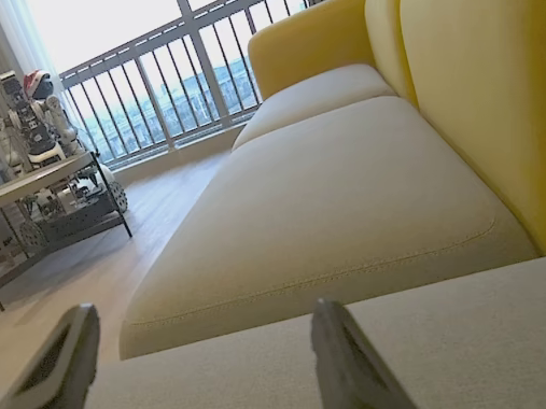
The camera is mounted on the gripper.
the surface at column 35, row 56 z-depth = 344cm
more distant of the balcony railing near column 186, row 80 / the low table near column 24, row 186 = The balcony railing
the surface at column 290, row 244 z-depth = 74cm
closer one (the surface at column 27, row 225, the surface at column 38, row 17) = The surface at column 27, row 225
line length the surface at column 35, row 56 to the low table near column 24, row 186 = 187cm
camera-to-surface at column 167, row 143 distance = 364cm
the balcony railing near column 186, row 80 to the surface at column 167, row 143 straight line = 45cm
